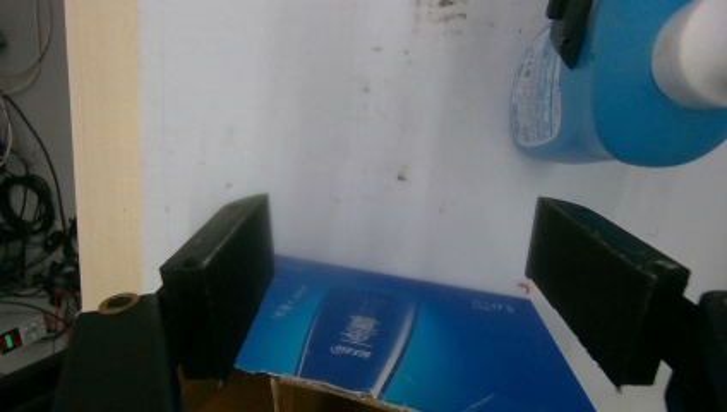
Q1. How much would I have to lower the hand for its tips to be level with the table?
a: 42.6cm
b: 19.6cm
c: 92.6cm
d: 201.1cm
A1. b

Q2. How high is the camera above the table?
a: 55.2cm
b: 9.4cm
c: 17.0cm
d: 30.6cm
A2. d

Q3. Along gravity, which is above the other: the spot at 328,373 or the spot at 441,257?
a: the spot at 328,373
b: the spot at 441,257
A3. a

